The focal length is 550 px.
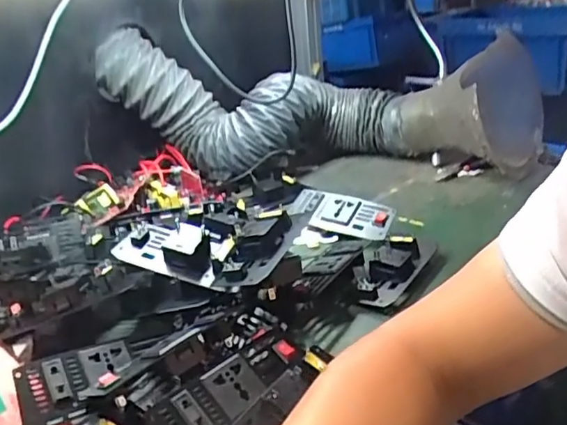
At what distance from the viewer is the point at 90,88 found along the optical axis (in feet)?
2.546

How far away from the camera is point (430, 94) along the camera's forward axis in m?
0.844

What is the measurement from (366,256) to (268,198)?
246 millimetres

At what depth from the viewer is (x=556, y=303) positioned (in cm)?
29.9

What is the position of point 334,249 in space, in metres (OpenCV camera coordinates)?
(0.057, 0.042, 0.626)

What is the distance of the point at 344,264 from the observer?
0.571 metres

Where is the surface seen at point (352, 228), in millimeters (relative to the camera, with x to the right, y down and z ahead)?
(85, 20, 686)

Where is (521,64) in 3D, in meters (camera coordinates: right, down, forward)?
(0.351, -0.218, 0.814)

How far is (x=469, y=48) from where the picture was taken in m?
2.233

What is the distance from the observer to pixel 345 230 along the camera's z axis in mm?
688

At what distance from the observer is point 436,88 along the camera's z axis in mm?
840

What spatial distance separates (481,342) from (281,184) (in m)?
0.515

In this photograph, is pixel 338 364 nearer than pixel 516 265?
No

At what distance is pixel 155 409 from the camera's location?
0.394 m

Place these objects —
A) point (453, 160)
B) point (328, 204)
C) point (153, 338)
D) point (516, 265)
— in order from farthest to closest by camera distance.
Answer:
point (453, 160), point (328, 204), point (153, 338), point (516, 265)

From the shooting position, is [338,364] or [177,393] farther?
[177,393]

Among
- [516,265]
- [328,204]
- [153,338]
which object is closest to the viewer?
[516,265]

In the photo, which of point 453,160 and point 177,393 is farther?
point 453,160

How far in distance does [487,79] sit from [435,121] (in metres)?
0.095

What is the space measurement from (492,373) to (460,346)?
0.076 feet

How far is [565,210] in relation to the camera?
29.7cm

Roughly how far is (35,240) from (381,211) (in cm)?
42.0

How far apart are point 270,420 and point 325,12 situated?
2.227 meters
